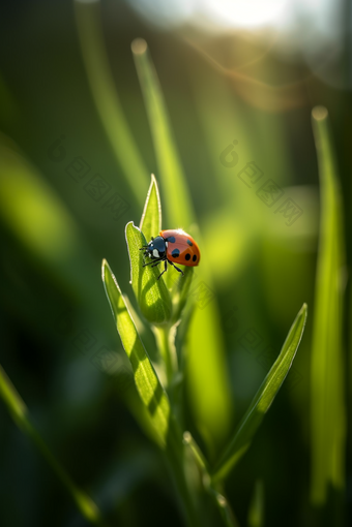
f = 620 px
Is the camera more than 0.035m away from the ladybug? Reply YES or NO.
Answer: YES.
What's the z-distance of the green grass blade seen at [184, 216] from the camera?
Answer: 0.086m.
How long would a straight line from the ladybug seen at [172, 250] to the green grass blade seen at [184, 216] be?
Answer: 0.012m.
